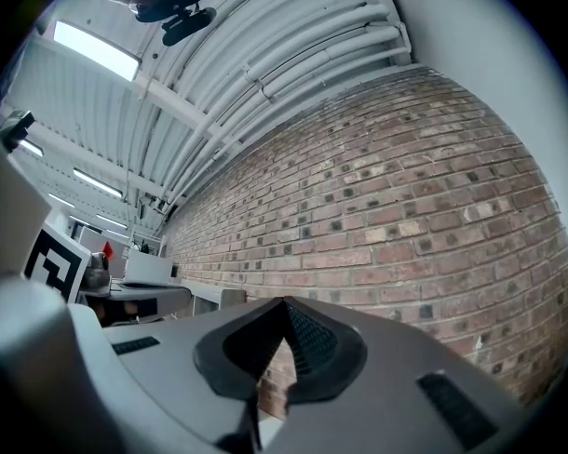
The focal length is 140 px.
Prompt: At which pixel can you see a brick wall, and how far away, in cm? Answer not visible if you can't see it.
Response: <400, 225>, 34.7 centimeters

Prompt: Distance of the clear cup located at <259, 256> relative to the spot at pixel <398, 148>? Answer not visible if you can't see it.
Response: not visible

